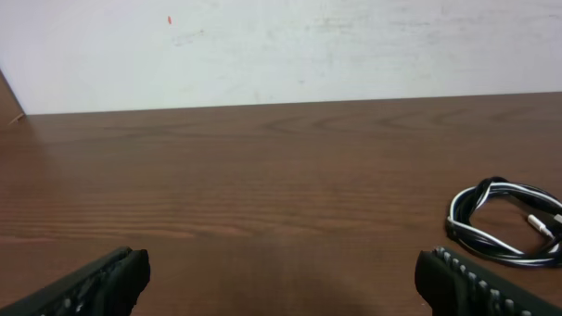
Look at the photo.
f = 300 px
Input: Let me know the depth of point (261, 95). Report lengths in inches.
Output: around 23.6 in
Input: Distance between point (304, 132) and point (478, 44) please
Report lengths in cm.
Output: around 36.7 cm
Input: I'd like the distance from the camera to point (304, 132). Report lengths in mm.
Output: around 500 mm
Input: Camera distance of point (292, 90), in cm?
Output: around 59.3 cm
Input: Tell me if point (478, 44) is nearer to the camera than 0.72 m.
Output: yes
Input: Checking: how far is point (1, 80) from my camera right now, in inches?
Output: around 22.8 in
